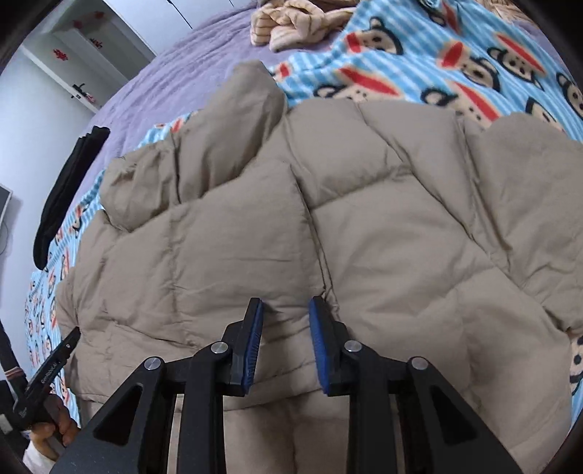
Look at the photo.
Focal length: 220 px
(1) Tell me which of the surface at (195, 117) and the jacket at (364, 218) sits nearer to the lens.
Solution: jacket at (364, 218)
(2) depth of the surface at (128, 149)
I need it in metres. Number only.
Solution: 0.318
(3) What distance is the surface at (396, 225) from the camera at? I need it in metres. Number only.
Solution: 0.103
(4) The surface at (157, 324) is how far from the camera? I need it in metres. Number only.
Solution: 0.128
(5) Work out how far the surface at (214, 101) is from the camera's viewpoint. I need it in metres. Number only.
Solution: 0.143
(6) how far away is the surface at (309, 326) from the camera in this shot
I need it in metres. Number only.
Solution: 0.111
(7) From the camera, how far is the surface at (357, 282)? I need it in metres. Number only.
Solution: 0.105
